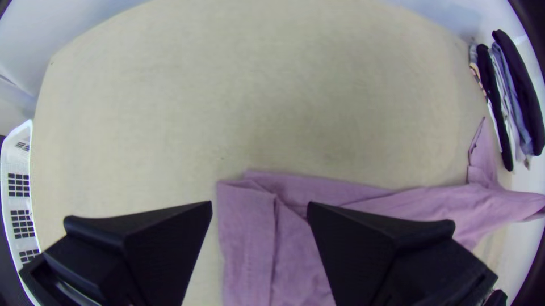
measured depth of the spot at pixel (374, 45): 19 centimeters
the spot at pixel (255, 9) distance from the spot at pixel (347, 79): 14 centimeters
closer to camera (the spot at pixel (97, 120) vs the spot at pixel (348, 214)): the spot at pixel (348, 214)
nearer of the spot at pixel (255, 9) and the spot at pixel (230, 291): the spot at pixel (230, 291)
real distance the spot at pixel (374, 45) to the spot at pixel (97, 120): 36 centimeters
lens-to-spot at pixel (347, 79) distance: 18 centimeters
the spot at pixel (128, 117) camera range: 18 centimeters
